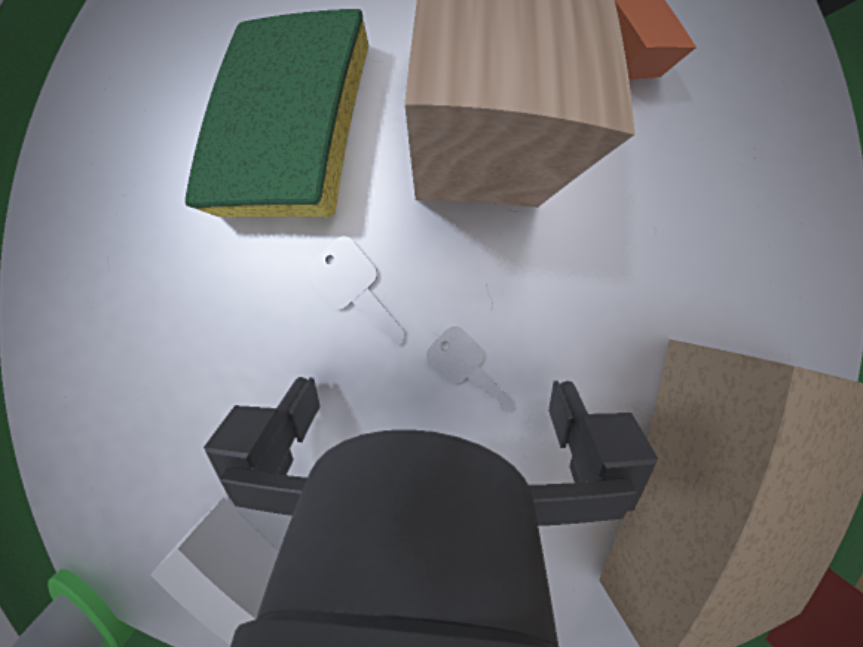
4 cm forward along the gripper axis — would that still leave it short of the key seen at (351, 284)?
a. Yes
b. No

b

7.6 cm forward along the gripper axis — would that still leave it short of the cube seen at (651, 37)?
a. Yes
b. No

b

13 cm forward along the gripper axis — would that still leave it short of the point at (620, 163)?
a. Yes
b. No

b

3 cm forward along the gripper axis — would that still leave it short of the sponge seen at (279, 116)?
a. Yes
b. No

b

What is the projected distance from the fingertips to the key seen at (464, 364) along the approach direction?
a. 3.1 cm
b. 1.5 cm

b

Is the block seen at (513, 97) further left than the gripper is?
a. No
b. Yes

a

